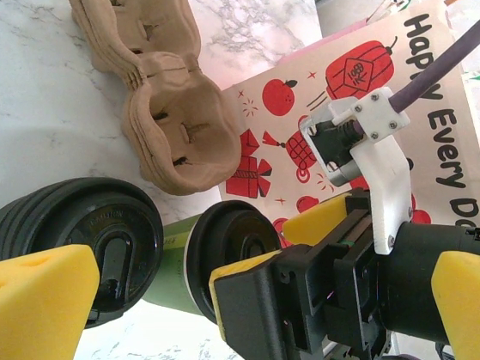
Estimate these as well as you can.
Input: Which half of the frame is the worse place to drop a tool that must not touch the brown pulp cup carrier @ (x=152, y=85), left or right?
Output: left
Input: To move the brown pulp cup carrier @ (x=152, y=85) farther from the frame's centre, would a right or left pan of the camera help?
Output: right
